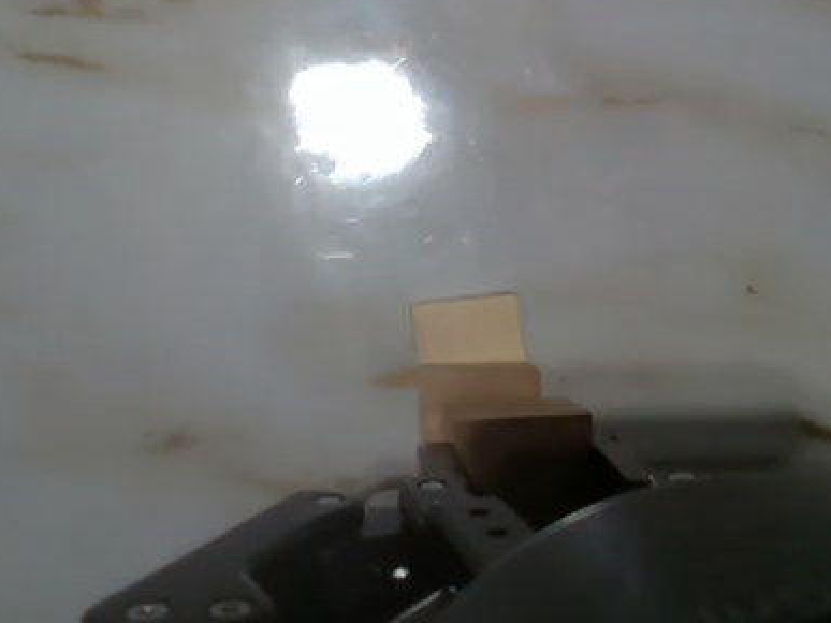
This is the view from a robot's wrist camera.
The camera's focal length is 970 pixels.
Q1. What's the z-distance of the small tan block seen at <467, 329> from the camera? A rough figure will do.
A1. 12 in

